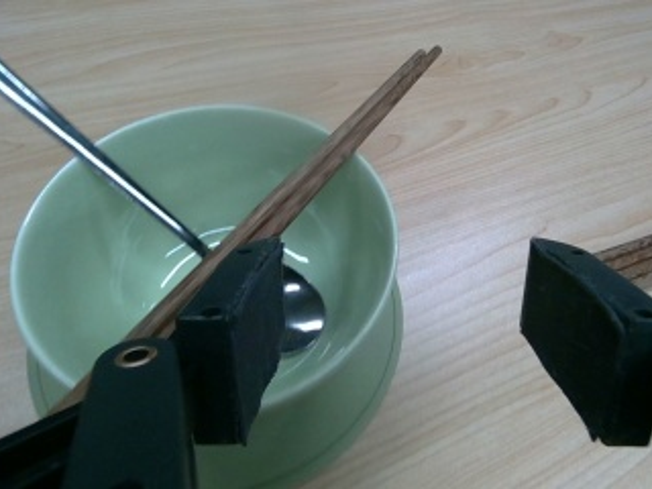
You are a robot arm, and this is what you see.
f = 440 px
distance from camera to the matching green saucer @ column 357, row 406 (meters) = 0.18
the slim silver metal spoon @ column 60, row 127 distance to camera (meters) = 0.16
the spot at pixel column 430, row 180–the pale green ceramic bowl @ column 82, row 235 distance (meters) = 0.18
